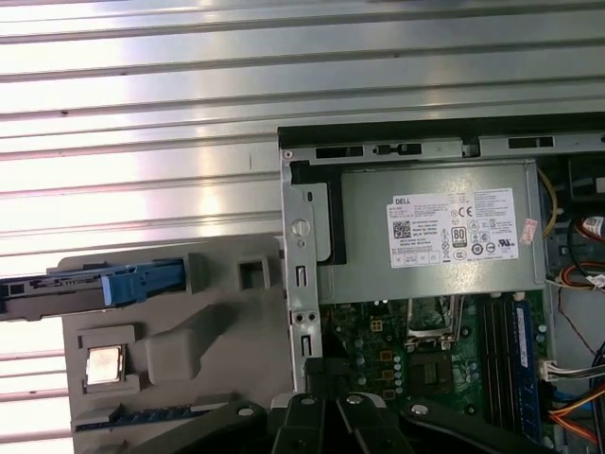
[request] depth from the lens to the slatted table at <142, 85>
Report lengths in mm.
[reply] That's 384 millimetres.
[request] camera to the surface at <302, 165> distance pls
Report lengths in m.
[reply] The camera is 0.212 metres from the surface at <302, 165>.
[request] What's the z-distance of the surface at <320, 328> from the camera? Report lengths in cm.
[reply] I'd say 20.7 centimetres.
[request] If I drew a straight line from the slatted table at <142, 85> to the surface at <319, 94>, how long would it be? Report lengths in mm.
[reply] ~183 millimetres
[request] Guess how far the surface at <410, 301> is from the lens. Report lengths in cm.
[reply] Approximately 34.3 centimetres.
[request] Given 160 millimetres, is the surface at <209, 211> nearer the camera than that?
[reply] No.
